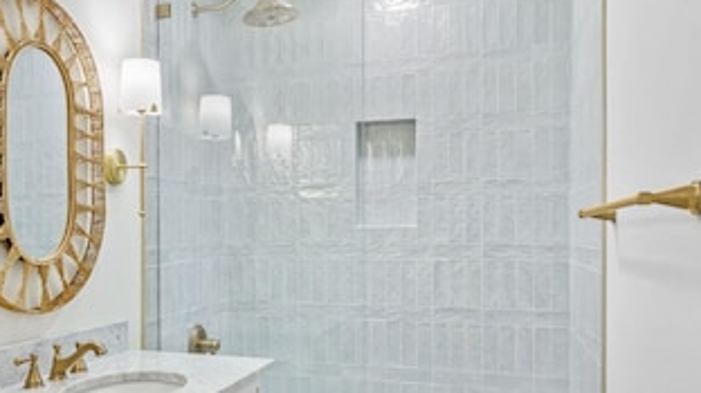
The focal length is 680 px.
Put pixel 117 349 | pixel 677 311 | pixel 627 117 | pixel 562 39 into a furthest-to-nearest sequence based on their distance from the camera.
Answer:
1. pixel 562 39
2. pixel 117 349
3. pixel 627 117
4. pixel 677 311

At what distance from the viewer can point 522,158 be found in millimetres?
3223

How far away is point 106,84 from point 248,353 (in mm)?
1171

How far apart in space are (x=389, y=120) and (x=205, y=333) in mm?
1372

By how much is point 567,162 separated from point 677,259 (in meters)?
1.91

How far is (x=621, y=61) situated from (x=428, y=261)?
1.57 metres

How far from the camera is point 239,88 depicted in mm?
2616

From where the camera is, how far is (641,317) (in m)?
1.64

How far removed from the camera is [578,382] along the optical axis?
2.82 m

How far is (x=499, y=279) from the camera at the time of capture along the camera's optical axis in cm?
322

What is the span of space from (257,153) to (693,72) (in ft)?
5.54

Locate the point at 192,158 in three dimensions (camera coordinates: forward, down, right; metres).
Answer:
(2.63, -0.15, -0.63)

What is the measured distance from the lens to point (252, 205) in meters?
2.64

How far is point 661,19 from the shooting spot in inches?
56.4

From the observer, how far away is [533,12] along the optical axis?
3214mm

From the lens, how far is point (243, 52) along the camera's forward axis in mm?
2610

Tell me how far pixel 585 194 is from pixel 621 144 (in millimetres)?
827

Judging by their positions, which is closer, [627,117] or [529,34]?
[627,117]

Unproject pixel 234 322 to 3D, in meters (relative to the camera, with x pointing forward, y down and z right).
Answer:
(2.67, 0.50, -0.47)

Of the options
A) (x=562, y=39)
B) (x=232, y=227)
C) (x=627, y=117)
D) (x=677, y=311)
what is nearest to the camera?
(x=677, y=311)

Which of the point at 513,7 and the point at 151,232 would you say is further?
the point at 513,7

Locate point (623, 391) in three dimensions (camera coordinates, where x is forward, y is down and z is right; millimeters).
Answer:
(1853, 505, 689)

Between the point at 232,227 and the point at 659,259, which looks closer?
the point at 659,259
